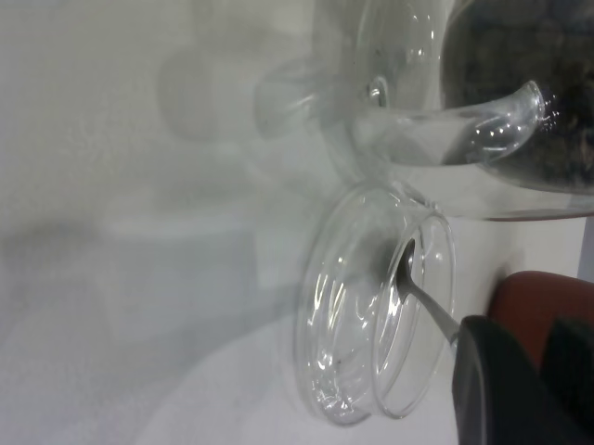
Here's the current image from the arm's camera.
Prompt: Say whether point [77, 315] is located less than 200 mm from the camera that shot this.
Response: Yes.

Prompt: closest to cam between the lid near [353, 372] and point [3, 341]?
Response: Point [3, 341].

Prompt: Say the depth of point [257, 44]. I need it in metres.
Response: Roughly 0.149 m.

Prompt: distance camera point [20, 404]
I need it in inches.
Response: Roughly 4.3 in.

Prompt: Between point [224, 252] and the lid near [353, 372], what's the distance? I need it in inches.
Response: Roughly 4.2 in.

